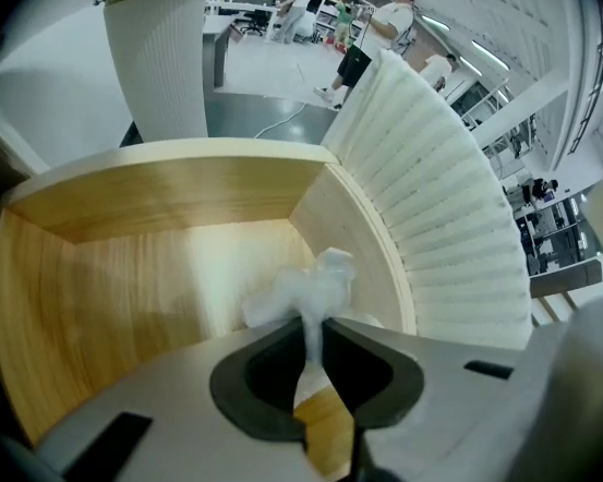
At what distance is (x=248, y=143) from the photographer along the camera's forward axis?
91mm

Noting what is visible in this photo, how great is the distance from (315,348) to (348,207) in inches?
3.93

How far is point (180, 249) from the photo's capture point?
14.4 cm

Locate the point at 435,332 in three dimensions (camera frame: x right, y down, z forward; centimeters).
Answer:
(8.9, 6.2, 8.3)

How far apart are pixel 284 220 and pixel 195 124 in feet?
2.214

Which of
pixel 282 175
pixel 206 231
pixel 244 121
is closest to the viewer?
pixel 282 175

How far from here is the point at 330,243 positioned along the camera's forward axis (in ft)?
0.502

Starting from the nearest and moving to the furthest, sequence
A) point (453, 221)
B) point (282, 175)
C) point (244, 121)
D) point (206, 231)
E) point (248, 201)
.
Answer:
point (453, 221) < point (282, 175) < point (248, 201) < point (206, 231) < point (244, 121)

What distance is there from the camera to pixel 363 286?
129mm

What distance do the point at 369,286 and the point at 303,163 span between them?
106 millimetres

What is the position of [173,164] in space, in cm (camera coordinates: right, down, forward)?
(-7.2, -4.3, 7.5)

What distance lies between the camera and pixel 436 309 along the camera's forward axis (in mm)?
84

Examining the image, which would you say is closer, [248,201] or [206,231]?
[248,201]

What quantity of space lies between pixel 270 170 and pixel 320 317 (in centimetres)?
10.2

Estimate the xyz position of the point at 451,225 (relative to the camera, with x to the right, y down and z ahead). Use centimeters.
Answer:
(8.2, -0.9, 7.0)

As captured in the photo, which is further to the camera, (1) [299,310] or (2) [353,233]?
(2) [353,233]

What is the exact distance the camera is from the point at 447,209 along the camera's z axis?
0.232 ft

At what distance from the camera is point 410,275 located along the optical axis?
0.100 meters

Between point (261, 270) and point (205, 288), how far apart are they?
0.187 feet

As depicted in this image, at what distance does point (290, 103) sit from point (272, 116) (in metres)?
0.271

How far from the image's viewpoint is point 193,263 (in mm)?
145

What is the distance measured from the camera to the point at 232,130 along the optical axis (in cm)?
81.5

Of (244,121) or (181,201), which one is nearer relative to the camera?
(181,201)
